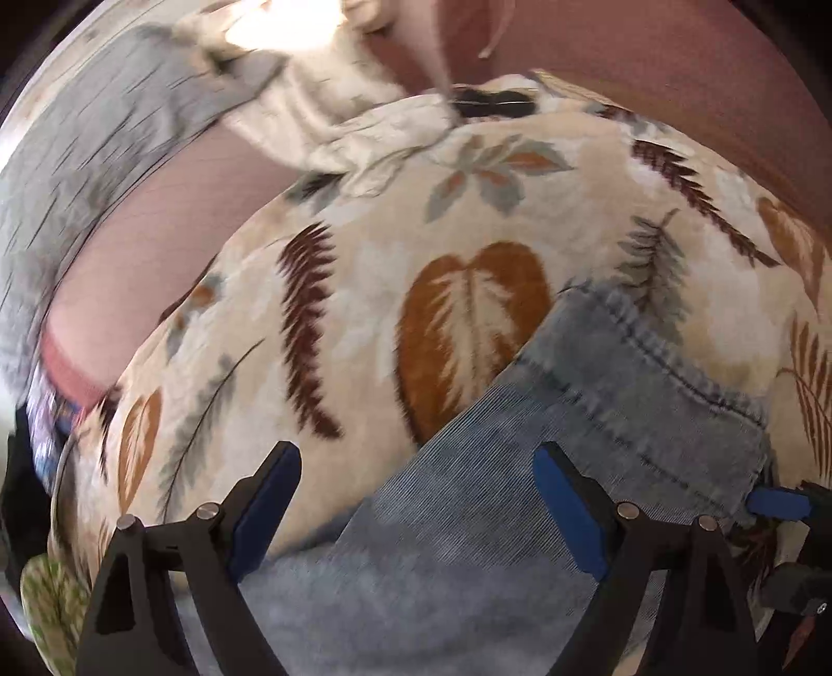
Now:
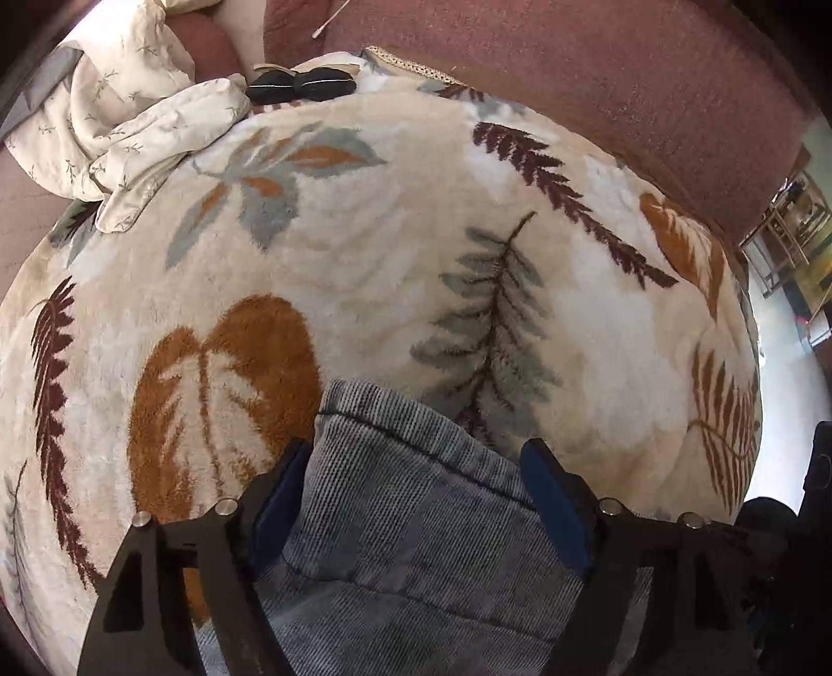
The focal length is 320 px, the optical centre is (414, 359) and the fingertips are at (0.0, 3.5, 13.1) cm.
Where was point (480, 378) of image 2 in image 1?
[643, 301]
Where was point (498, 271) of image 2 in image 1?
[654, 243]
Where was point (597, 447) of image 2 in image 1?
[714, 358]
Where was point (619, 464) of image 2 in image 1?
[730, 373]
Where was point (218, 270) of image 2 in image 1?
[472, 224]
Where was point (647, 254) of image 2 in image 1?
[758, 243]
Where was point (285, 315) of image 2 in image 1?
[526, 253]
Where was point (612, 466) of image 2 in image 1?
[725, 373]
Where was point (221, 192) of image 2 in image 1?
[460, 177]
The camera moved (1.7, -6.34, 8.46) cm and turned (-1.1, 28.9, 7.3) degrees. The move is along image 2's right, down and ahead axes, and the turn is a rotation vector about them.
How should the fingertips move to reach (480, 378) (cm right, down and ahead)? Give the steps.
In image 1: (643, 301)
Lens distortion: too large to triangulate
Depth: about 13.6 cm
Right of the camera = (x - centre x) * depth / focal length = (480 - 414) * 13.6 / 320 = 2.8 cm
Down from the camera = (y - centre y) * depth / focal length = (378 - 359) * 13.6 / 320 = 0.8 cm
Offset = (right, down, depth) - fingertips = (2.8, 0.8, 13.6) - (0.0, 3.5, 13.1) = (2.8, -2.7, 0.5) cm
Would closing now pinch that exact spot? no
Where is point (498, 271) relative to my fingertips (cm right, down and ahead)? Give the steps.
In image 1: (654, 243)
Lens distortion: too large to triangulate
Depth: about 16.4 cm
Right of the camera: about 4.5 cm
Down from the camera: about -4.7 cm
Offset = (right, down, depth) - fingertips = (4.5, -4.7, 16.4) - (0.0, 3.5, 13.1) = (4.5, -8.2, 3.3) cm
Would closing now pinch that exact spot? no
